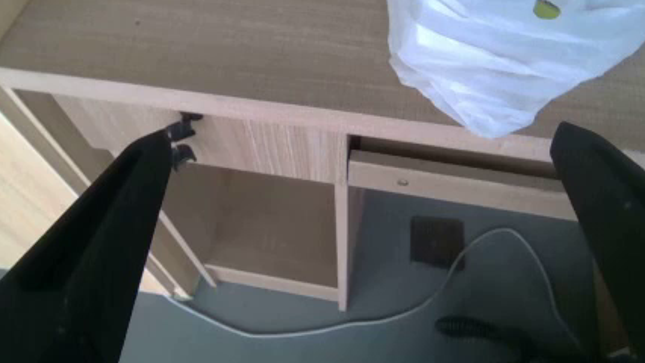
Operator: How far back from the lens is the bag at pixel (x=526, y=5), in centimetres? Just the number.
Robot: 25.7
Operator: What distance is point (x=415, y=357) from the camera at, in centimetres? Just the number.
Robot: 81.2
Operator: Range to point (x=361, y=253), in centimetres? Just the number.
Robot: 90.5
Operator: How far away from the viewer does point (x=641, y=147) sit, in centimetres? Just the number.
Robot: 31.6
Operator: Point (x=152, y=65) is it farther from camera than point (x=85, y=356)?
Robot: yes
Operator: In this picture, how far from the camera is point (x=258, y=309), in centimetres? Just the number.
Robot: 85.9
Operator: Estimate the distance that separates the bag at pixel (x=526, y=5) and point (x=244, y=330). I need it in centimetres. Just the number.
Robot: 72.2
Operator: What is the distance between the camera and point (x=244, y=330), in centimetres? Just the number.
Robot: 84.2
